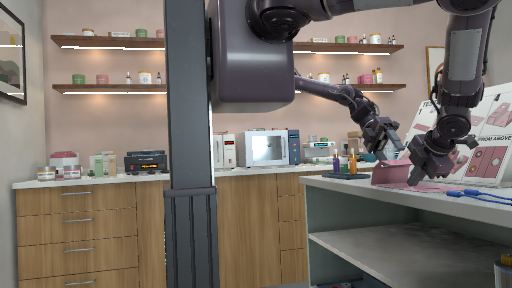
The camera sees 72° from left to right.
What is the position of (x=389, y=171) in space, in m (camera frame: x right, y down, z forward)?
(0.386, 0.080, 1.026)

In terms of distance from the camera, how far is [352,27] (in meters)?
3.185

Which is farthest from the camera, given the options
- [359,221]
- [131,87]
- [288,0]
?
[131,87]

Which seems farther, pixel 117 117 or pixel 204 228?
pixel 117 117

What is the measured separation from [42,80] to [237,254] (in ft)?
6.149

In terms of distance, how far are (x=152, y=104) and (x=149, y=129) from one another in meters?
0.197

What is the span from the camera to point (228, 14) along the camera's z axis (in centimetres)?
72.4

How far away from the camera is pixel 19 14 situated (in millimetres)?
2221

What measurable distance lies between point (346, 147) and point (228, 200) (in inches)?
51.17

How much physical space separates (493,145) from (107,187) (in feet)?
6.411

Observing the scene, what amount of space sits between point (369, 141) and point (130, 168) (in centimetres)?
178.0

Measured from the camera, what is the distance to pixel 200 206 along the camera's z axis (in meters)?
0.760

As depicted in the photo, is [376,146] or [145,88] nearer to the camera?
[376,146]

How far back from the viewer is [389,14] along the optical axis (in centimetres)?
327.6

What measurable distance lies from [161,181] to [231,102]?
1.566 m

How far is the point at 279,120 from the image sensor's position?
2998 mm

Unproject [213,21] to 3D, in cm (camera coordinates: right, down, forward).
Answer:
(-9.4, -27.1, 78.3)

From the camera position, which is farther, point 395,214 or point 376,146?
point 395,214

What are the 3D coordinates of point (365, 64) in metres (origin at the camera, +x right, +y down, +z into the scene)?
(0.989, -0.718, 3.202)

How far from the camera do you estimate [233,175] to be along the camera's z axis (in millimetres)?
2267

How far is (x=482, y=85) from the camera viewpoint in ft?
2.329

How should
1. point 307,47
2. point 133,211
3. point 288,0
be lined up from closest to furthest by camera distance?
1. point 288,0
2. point 133,211
3. point 307,47

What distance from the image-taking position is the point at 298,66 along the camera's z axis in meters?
3.054
